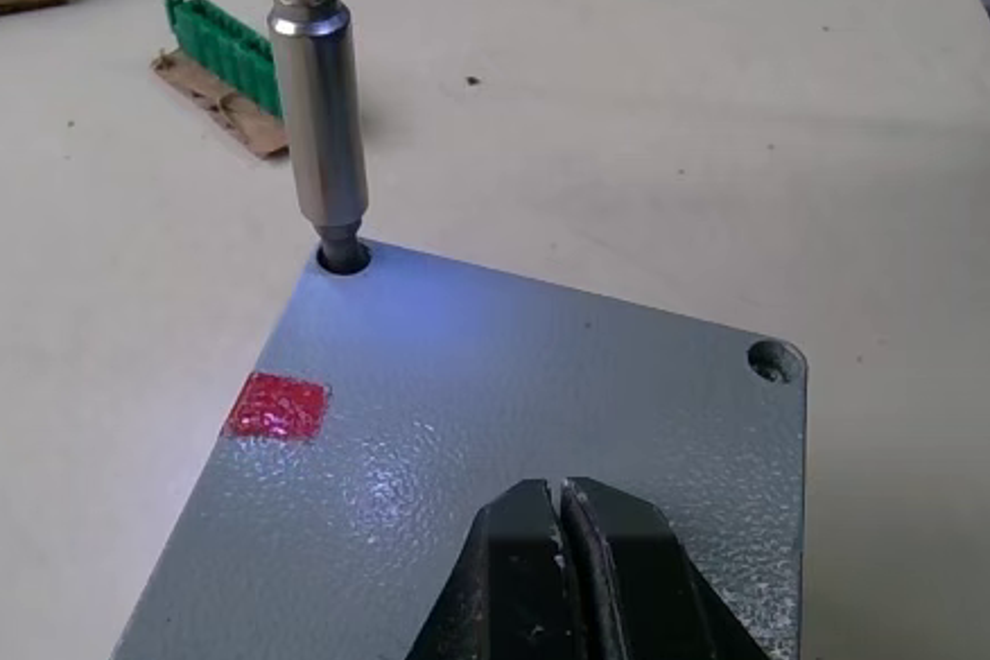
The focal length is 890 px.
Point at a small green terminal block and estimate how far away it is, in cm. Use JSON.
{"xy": [213, 39], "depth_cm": 21.8}
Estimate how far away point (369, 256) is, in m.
0.128
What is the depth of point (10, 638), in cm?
14.5
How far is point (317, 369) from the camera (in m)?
0.116
